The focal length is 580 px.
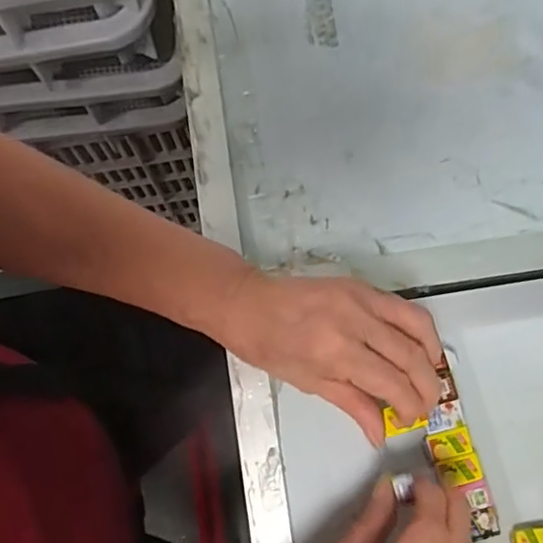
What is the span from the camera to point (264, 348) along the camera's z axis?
12.03 inches

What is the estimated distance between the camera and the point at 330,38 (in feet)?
1.43

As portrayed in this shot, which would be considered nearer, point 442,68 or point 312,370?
point 312,370

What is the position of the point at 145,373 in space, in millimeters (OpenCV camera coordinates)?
(-116, 98, 541)

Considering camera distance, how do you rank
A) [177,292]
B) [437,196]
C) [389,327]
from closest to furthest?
[389,327] → [177,292] → [437,196]

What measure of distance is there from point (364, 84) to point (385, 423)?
0.786 feet

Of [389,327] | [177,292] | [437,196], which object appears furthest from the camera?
[437,196]

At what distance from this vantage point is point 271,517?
0.34m

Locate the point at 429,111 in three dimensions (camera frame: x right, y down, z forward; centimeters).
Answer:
(11.2, -10.9, 41.4)

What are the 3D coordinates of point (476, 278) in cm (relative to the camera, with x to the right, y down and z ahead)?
(13.7, 0.6, 37.7)

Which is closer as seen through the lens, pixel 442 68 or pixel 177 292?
pixel 177 292

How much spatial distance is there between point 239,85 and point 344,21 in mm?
92

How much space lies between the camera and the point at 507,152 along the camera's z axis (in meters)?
0.40

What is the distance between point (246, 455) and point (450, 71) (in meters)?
0.30

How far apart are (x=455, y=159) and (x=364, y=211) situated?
7.5cm

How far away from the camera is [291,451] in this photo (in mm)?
346

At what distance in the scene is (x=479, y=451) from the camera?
1.121 feet

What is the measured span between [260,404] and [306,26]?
0.27 m

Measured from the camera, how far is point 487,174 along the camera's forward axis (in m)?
0.40

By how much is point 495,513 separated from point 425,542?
0.09m

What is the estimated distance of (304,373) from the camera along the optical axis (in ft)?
1.00

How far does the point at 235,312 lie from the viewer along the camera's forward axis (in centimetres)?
31.9
